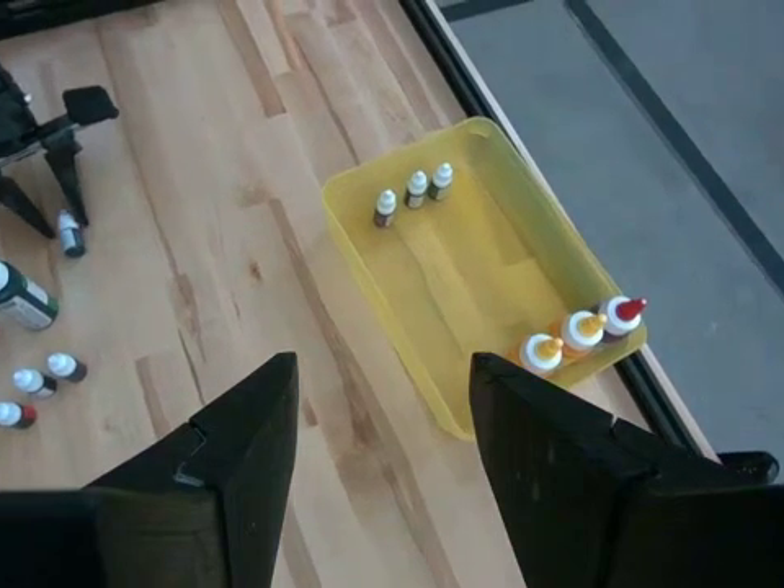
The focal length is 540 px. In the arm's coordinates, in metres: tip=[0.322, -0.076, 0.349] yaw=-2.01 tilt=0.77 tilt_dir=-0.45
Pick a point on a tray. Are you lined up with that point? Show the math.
Tray: at (481, 311)
Going straight down, the gripper lands at: (353, 484)
Offset right in the picture ≈ 0.122 m
Offset up in the picture ≈ 0.154 m
Picture right, in the arm's axes = (cos(yaw), sin(yaw)) = (cos(-2.01), sin(-2.01)) = (-0.425, -0.905)
Picture up, in the arm's axes = (-sin(yaw), cos(yaw)) = (0.905, -0.425)
Move = offset right · picture right + offset up · picture up = 0.122 · (-0.425, -0.905) + 0.154 · (0.905, -0.425) = (0.088, -0.176) m
Target = tip + move = (0.322, -0.076) + (0.088, -0.176) = (0.410, -0.252) m
Length of the move = √(0.088² + (-0.176)²) = 0.197 m
Lined up (within 0.02 m)? 0.197 ≥ 0.02, so no
